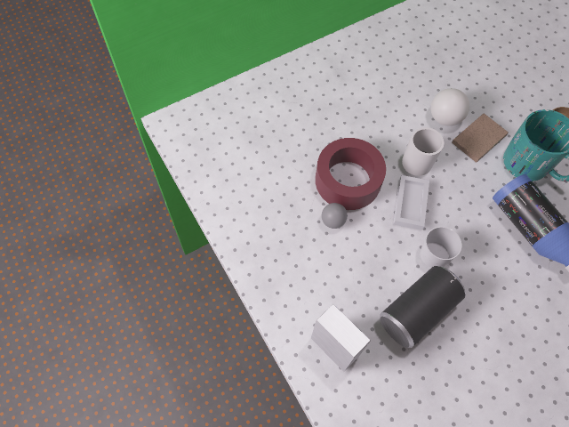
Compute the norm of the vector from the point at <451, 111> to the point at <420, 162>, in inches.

around 4.6 in

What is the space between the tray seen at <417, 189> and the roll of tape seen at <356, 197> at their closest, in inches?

around 1.2 in

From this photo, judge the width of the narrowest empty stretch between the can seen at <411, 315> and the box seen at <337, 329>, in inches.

around 2.2 in

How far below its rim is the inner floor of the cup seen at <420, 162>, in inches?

around 2.4 in

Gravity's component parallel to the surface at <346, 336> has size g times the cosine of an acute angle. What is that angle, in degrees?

around 90°

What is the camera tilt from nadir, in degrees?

around 26°

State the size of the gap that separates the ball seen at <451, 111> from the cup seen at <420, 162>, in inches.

around 2.1 in

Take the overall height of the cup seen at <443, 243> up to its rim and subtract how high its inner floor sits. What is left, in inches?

around 1.9 in

